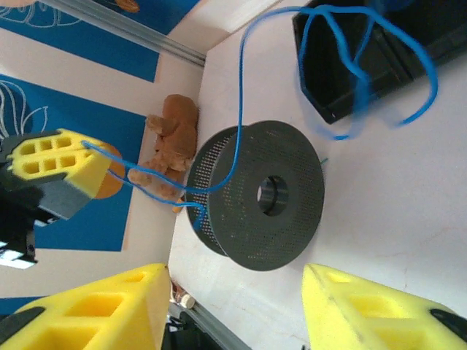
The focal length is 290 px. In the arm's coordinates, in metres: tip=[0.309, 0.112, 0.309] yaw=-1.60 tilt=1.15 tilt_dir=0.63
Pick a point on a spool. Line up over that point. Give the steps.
Spool: pixel (273, 197)
Where the gripper would land: right of the image
Error right in the image ≈ -0.216 m
Error up in the image ≈ 0.111 m
Image right, in the arm's axes = (cos(yaw), sin(yaw)) = (cos(-1.60), sin(-1.60)) = (-0.029, -1.000)
Image up, in the arm's axes = (-sin(yaw), cos(yaw)) = (1.000, -0.029)
Move = error right × image right + error up × image up = -0.216 × (-0.029, -1.000) + 0.111 × (1.000, -0.029) = (0.117, 0.213) m
Goal = tip + move = (0.309, 0.112) + (0.117, 0.213) = (0.426, 0.325) m
Distance to move = √(0.117² + 0.213²) = 0.243 m
Lined up before moving (within 0.02 m)? 0.243 ≥ 0.02, so no
